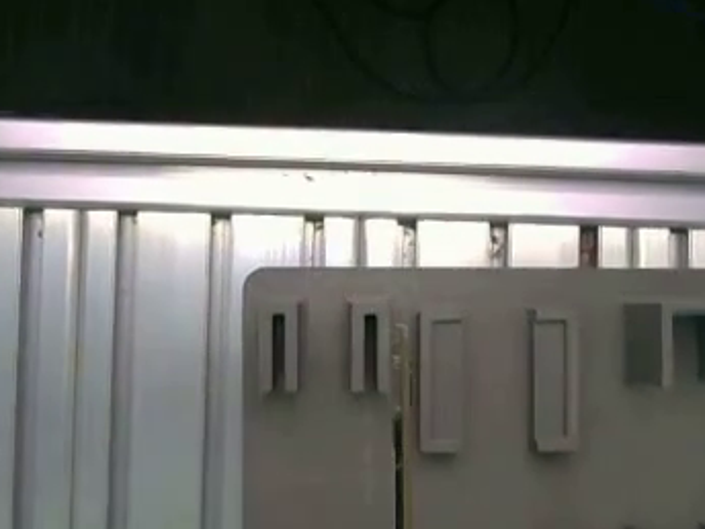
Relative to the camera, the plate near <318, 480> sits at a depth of 33.6 cm.
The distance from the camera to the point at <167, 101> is 118.5 cm.
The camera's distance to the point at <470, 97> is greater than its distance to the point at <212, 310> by 85.4 cm.
